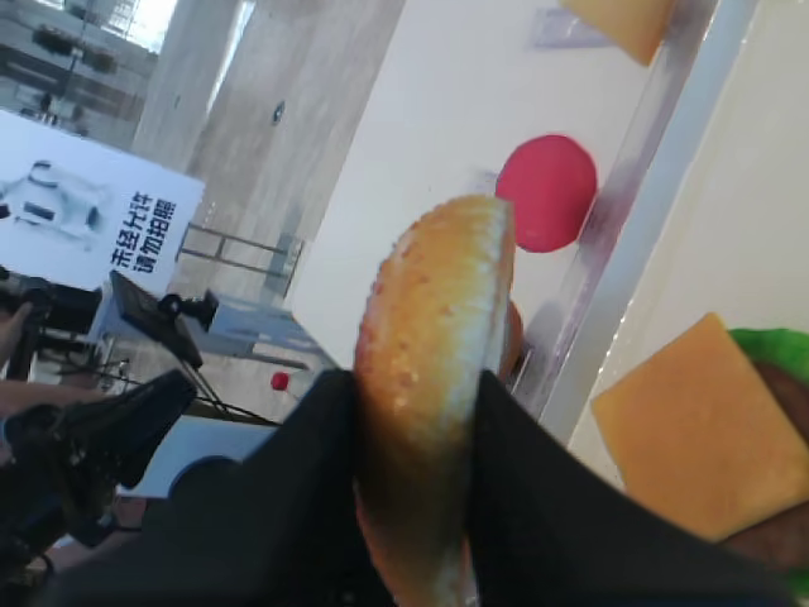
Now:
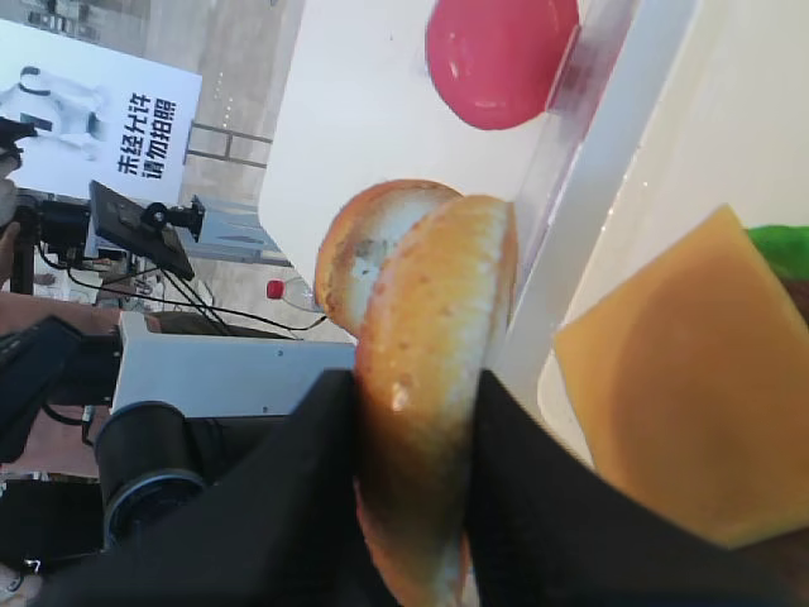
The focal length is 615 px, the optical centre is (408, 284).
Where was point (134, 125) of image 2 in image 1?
[133, 221]
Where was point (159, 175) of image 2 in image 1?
[150, 269]
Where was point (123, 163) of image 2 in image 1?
[116, 256]
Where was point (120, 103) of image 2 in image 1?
[123, 200]
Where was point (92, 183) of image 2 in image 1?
[113, 272]
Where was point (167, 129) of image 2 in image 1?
[164, 227]
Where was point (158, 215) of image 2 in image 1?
[174, 305]
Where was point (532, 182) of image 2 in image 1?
[566, 292]
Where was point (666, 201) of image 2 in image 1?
[665, 311]
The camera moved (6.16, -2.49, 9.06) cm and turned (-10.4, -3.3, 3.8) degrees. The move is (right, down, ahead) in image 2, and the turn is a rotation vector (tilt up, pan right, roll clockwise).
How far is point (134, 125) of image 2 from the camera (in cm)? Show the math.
Same point in image 1: (133, 221)
Lens distortion: small
With the camera's turn undone = (133, 221) rotated by (10.4, 3.3, -3.8) degrees = (159, 126)
Parallax in x = 159 - 134 = 25 px
Pixels from centre = 159 - 408 = -249 px
Depth = (focal length × move right - pixels from centre × move ahead) / parallax = (615 × 6.16 - (-249) × 9.06) / 25 = (3788.4 - (-2255.94)) / 25 = 6044.34 / 25 = 241.8 cm
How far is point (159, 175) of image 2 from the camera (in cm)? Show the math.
Same point in image 1: (150, 269)
Lens distortion: small
With the camera's turn undone = (150, 269) rotated by (10.4, 3.3, -3.8) degrees = (182, 173)
Parallax in x = 182 - 159 = 23 px
Pixels from centre = 182 - 408 = -226 px
Depth = (focal length × move right - pixels from centre × move ahead) / parallax = (615 × 6.16 - (-226) × 9.06) / 23 = (3788.4 - (-2047.56)) / 23 = 5835.96 / 23 = 253.7 cm
